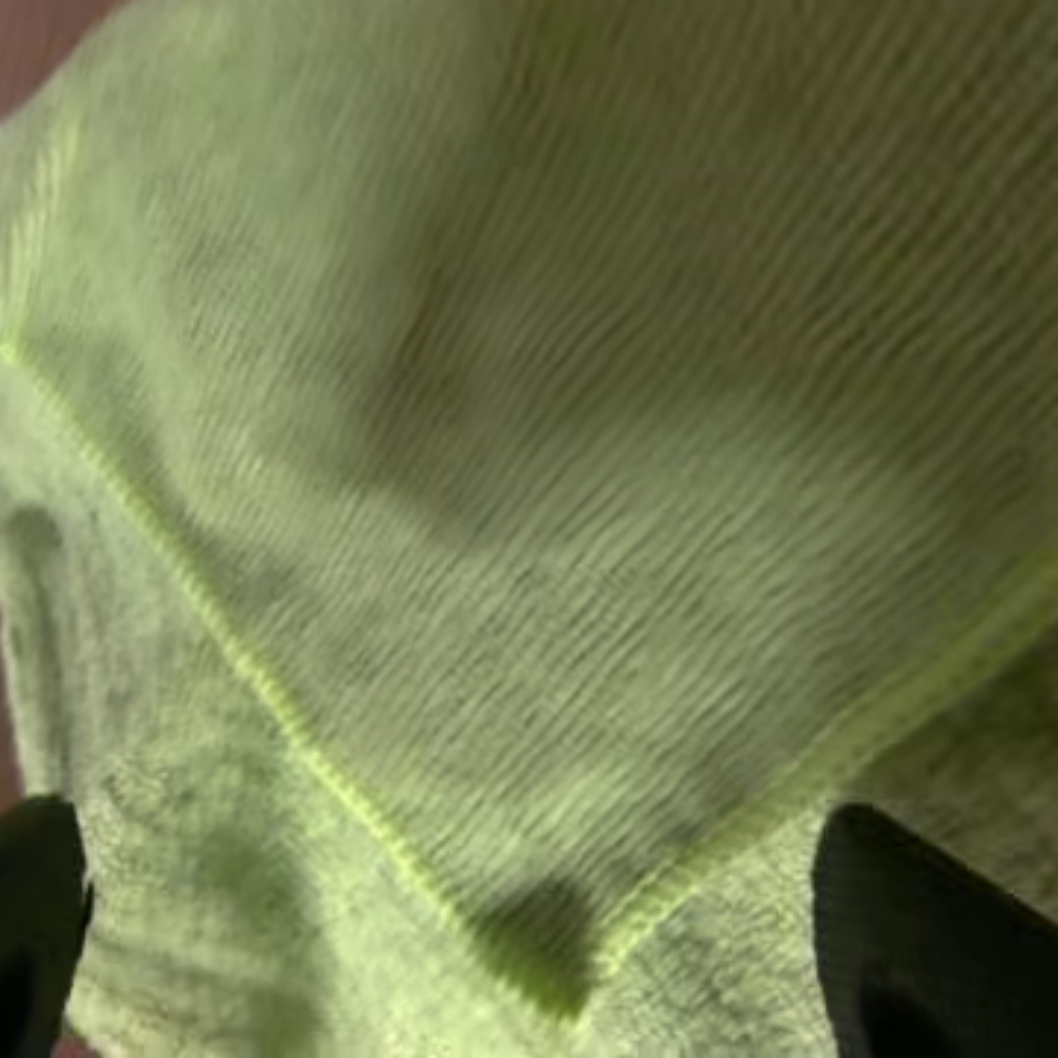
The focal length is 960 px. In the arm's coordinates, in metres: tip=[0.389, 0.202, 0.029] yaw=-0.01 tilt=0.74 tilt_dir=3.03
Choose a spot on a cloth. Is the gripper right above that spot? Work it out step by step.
Cloth: at (627, 442)
Going straight down, the gripper lands at: (625, 735)
Gap right in the image ≈ -0.005 m
Gap up in the image ≈ 0.036 m
Image right, in the arm's axes = (cos(yaw), sin(yaw)) = (cos(-0.01), sin(-0.01)) = (1.000, -0.010)
Image up, in the arm's axes = (-sin(yaw), cos(yaw)) = (0.010, 1.000)
Move = gap right * image right + gap up * image up = -0.005 * (1.000, -0.010) + 0.036 * (0.010, 1.000) = (-0.005, 0.036) m
Goal = tip + move = (0.389, 0.202) + (-0.005, 0.036) = (0.384, 0.238) m
Length of the move = sqrt((-0.005)^2 + 0.036^2) = 0.036 m
Lined up (within 0.02 m)? 0.036 >= 0.02, so no
